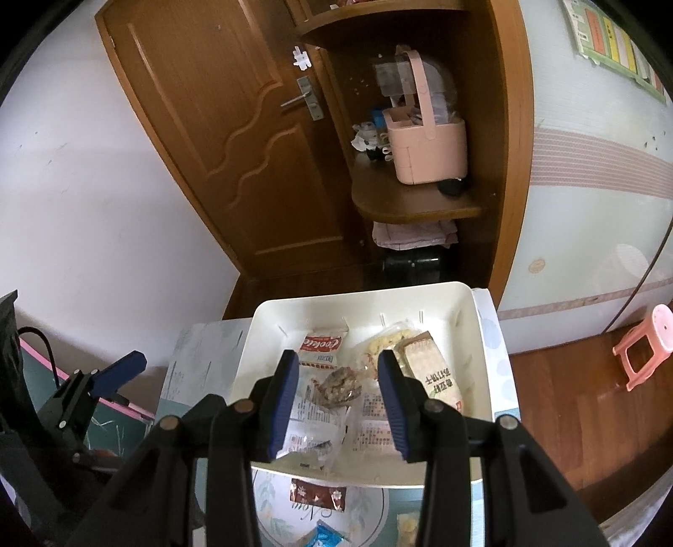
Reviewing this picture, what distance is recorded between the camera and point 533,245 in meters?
0.439

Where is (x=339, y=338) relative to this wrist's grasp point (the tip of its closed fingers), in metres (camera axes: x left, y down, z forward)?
(-0.002, 0.038, 0.254)

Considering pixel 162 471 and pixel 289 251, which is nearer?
pixel 162 471

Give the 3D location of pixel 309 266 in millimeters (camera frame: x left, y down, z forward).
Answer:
(161, -130, 1466)

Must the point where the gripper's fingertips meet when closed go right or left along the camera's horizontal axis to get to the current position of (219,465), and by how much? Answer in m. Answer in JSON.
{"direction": "left", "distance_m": 0.032}

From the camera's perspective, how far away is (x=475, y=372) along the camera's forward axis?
0.880 ft

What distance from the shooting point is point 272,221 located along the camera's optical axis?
125.2cm

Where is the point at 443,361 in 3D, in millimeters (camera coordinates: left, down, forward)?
(-140, 95, 309)

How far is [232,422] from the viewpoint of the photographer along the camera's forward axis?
67 mm

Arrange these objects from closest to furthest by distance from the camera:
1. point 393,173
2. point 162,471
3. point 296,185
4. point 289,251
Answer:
point 162,471, point 393,173, point 296,185, point 289,251

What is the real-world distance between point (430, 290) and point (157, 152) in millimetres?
1340

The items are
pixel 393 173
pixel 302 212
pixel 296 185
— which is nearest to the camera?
pixel 393 173

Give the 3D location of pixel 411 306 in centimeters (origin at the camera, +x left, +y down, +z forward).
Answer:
(-10.4, 2.4, 35.5)

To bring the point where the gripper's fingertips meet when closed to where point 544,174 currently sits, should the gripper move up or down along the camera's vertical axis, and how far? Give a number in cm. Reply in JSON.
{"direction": "up", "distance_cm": 23.9}

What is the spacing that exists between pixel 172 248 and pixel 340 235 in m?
0.855

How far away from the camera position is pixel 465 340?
0.316 meters

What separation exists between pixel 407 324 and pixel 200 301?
1.178 metres

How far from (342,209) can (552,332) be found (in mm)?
1064

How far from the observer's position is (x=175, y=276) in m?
1.064

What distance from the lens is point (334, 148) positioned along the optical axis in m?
0.928

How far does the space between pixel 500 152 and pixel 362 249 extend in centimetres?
102.7

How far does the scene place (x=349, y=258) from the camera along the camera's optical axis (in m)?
1.385

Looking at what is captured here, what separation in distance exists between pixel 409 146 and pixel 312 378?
0.478 metres

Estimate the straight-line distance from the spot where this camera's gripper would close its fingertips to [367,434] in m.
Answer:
0.189

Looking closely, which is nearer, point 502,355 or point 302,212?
point 502,355

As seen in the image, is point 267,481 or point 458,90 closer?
point 267,481

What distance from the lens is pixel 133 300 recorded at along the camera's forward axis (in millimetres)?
823
